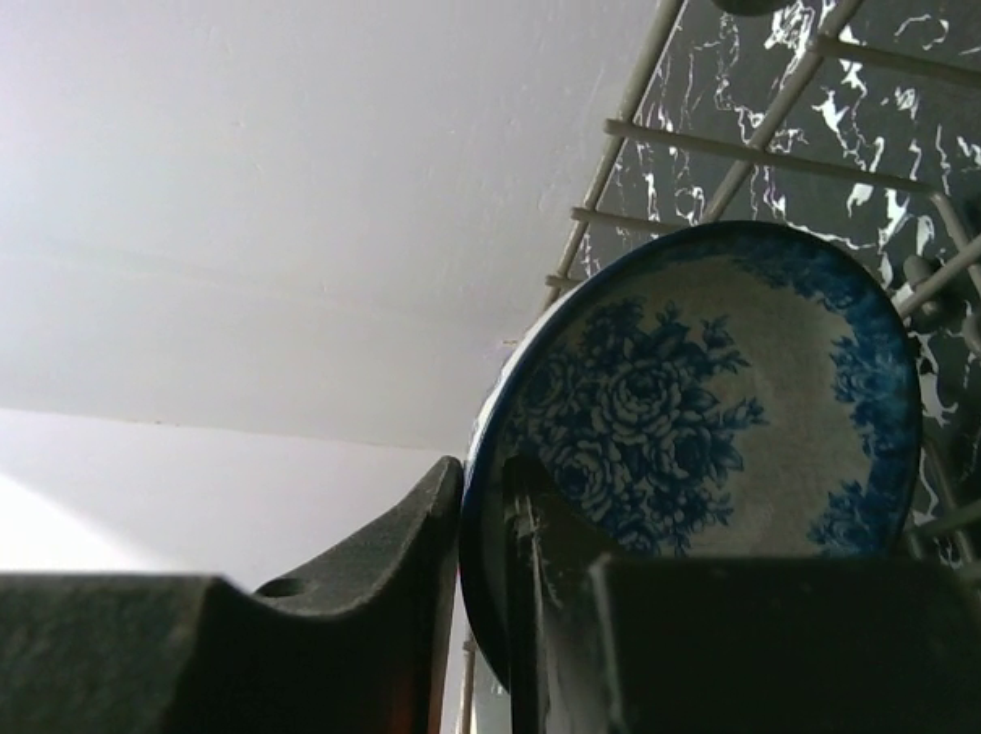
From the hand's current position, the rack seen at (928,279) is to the right.
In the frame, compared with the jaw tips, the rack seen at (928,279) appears higher.
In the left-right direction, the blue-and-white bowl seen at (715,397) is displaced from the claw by 5.7 centimeters to the right.
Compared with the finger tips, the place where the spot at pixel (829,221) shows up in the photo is higher.
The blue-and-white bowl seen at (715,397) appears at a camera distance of 16.0 centimeters.
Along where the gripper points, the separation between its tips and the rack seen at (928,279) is 4.7 centimeters.
